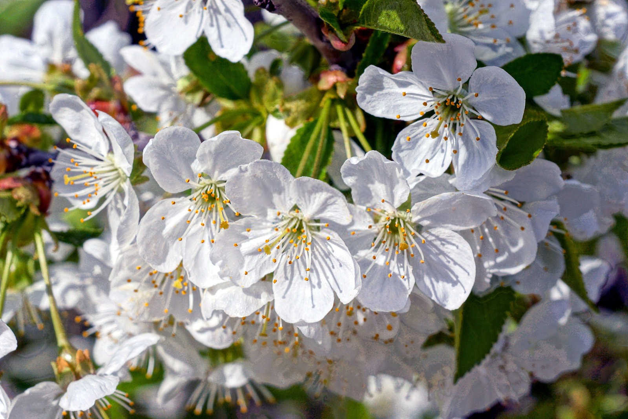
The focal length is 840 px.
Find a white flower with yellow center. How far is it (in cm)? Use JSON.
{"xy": [444, 108], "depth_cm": 14.9}
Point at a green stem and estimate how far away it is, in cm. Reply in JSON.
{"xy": [50, 295], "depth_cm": 16.2}
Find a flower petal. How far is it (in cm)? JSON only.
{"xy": [391, 94], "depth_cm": 14.5}
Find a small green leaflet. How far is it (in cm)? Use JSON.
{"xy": [480, 327], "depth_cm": 16.0}
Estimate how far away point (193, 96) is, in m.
0.181
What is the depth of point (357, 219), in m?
0.146
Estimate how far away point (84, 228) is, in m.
0.178
